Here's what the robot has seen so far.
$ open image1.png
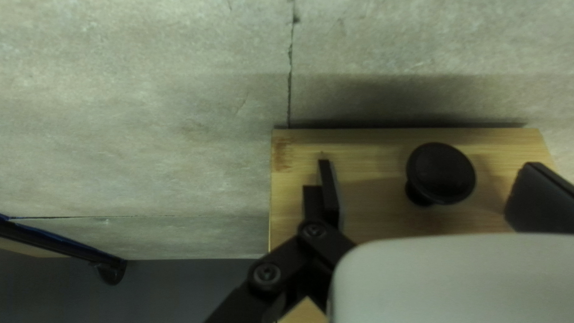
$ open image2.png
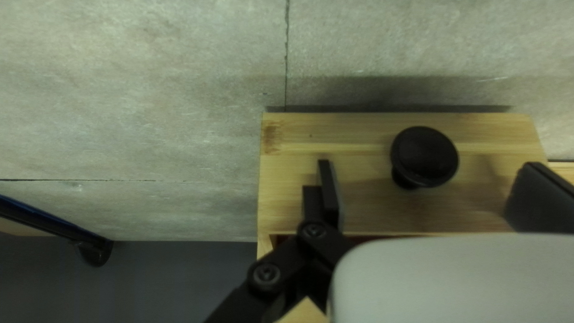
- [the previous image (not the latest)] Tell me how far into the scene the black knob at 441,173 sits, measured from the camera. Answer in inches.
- 6.0 inches
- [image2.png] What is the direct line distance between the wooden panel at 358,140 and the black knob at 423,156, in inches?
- 1.3 inches
